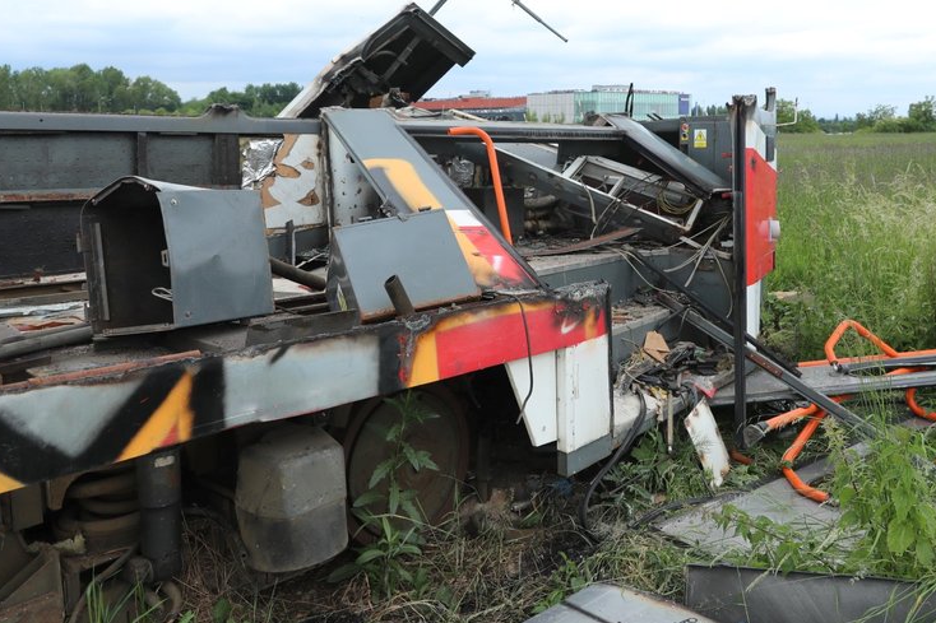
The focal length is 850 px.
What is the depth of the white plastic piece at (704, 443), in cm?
378.1
